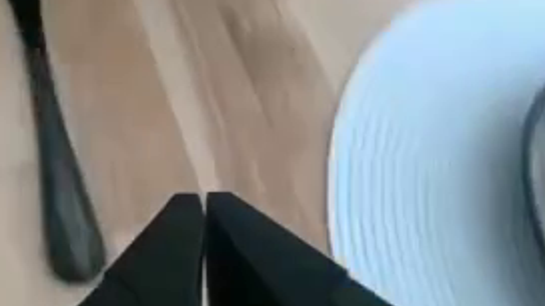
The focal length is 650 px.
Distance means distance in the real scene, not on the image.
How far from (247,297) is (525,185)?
26.3 centimetres

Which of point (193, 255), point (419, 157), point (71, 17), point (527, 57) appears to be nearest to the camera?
point (193, 255)

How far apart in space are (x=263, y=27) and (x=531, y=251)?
0.540 ft

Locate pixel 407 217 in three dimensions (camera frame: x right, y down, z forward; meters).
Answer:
(0.059, 0.028, 0.316)

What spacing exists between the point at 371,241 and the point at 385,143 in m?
0.05

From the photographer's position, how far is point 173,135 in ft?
0.93

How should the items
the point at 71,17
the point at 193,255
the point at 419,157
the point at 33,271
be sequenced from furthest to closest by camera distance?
the point at 419,157 > the point at 71,17 > the point at 33,271 > the point at 193,255

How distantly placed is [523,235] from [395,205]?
68 millimetres

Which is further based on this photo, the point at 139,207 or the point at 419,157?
the point at 419,157

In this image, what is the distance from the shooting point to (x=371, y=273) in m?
0.29

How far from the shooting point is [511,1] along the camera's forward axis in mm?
426

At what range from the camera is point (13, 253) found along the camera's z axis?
0.756ft

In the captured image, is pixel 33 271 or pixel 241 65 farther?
pixel 241 65

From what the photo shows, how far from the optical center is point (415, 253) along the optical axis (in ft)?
1.01

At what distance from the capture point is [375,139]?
0.33 metres

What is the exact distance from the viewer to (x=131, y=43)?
296mm

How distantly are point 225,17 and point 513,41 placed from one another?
180 mm

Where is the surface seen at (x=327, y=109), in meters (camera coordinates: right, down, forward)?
(0.025, -0.022, 0.327)

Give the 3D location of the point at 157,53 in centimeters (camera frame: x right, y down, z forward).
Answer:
(-5.4, -4.7, 30.0)

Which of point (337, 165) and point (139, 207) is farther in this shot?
point (337, 165)

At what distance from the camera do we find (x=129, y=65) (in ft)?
0.95

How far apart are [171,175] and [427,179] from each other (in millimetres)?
128

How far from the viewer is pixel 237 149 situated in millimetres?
294
